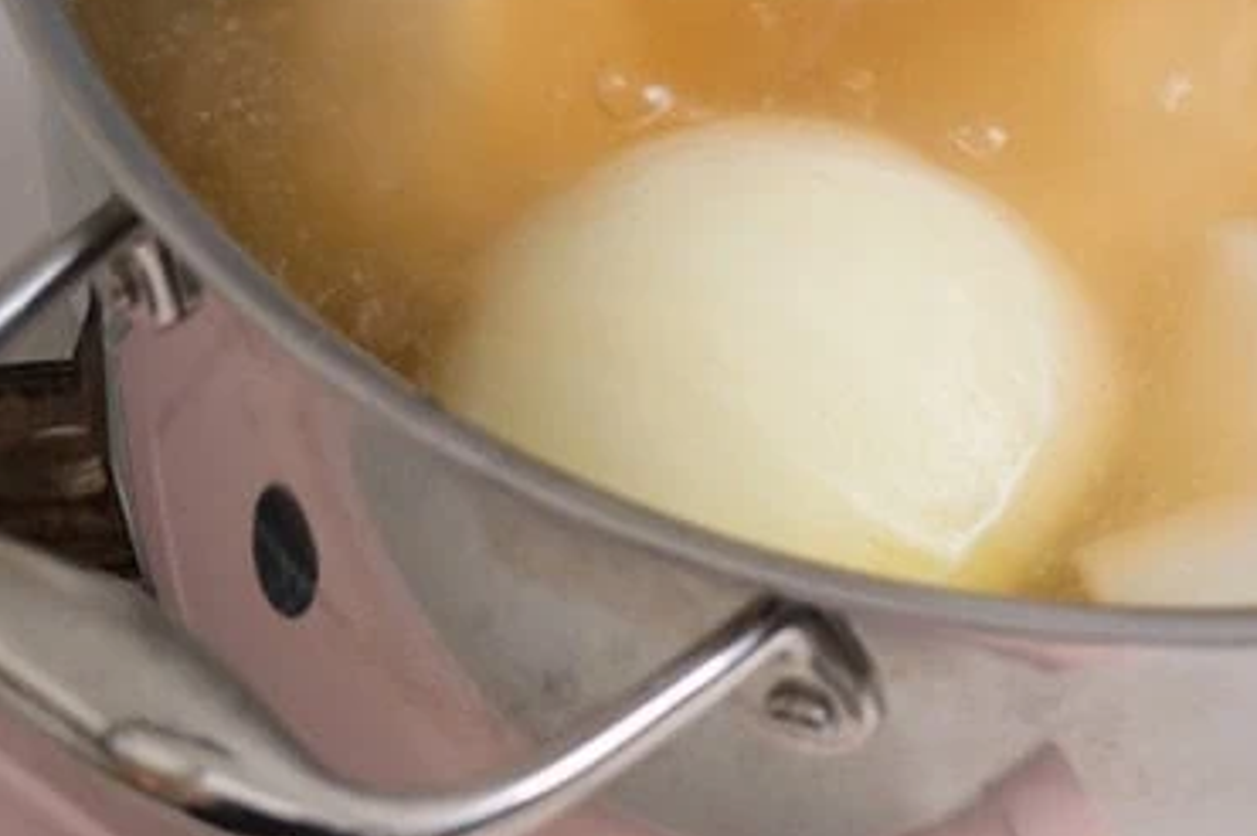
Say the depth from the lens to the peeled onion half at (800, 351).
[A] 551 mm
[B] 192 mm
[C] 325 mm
[A]
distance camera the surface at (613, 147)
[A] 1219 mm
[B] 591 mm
[B]
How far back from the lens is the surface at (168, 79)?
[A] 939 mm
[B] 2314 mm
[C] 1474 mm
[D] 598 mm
[D]
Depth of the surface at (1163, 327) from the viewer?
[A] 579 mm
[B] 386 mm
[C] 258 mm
[A]
